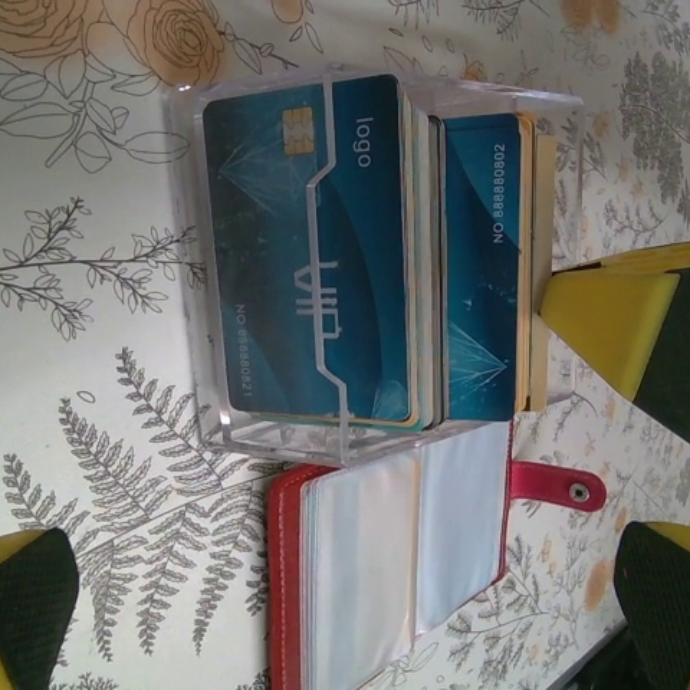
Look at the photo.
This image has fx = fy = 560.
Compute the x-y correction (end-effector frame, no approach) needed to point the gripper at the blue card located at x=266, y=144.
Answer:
1.9 centimeters left and 5.6 centimeters up.
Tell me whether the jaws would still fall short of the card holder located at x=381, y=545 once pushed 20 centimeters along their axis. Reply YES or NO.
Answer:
NO.
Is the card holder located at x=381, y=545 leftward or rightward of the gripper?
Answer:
Right.
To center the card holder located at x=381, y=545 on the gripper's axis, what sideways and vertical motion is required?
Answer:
1.7 centimeters right and 9.7 centimeters down.
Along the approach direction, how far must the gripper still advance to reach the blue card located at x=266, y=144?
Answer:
8.1 centimeters.
